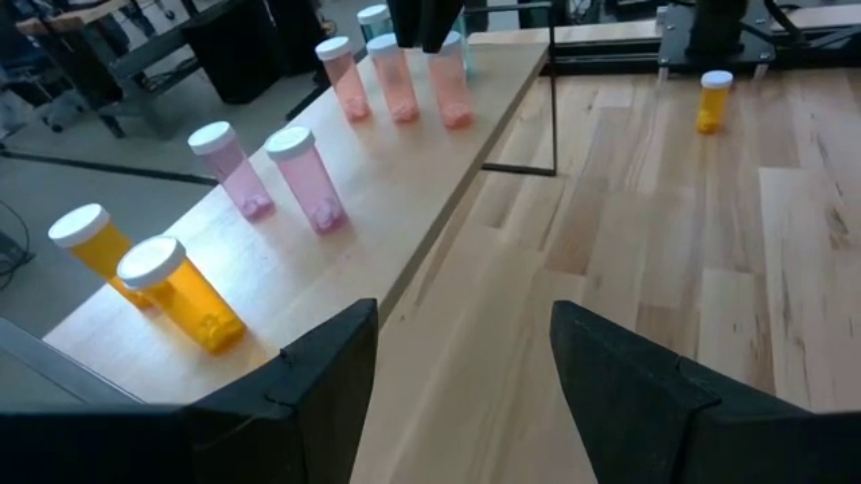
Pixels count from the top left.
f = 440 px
How should the TCP move vertically in its camera image, up or down, to point straight at the pink medicine bottle at (332, 49)?
up
need to line the fingers up with the white cap at (85, 221), which way, left or right?
left
left or right for the pink medicine bottle at (332, 49)
left
How far must the jaws travel forward to reach the level of the white cap at (85, 221)?
11.3 centimeters
What's the depth to the pink medicine bottle at (332, 49)?
32.9 centimeters
